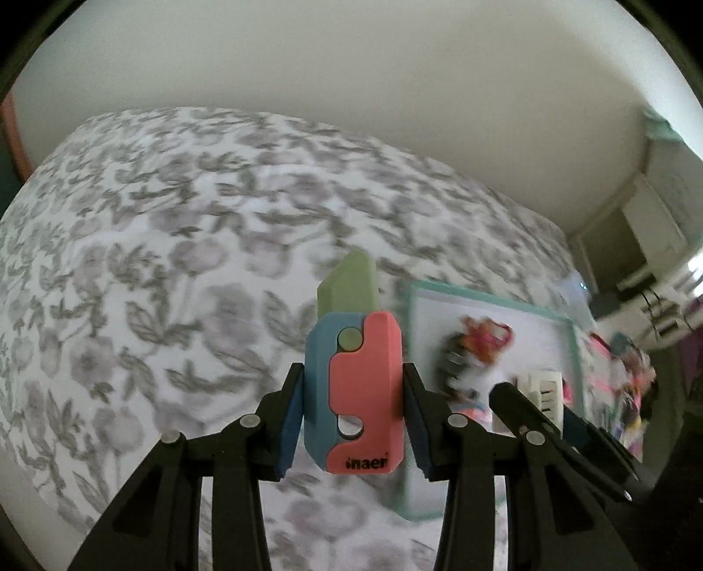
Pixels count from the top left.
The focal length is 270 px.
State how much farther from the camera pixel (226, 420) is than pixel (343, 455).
Approximately 0.104 metres
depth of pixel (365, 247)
Approximately 0.306 metres
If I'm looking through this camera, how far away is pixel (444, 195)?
Approximately 0.393 metres
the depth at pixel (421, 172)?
Approximately 0.405 metres
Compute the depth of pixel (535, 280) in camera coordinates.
Approximately 0.367 metres
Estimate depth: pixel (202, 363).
Approximately 0.212 metres
